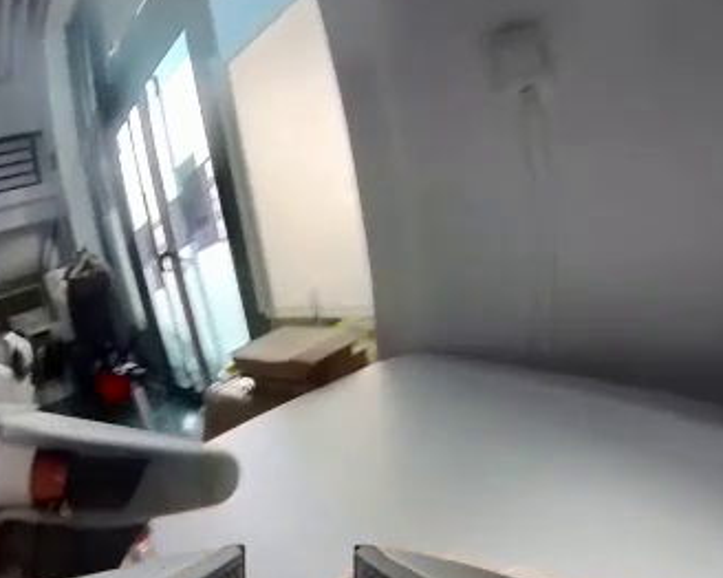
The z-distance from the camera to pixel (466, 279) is 661 millimeters.
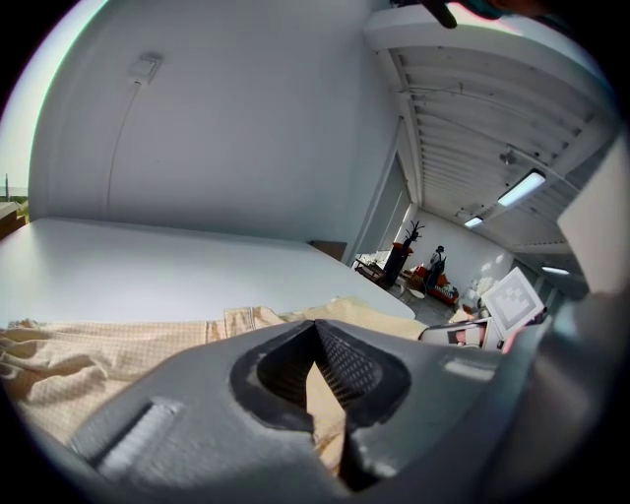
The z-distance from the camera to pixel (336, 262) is 651 millimeters.
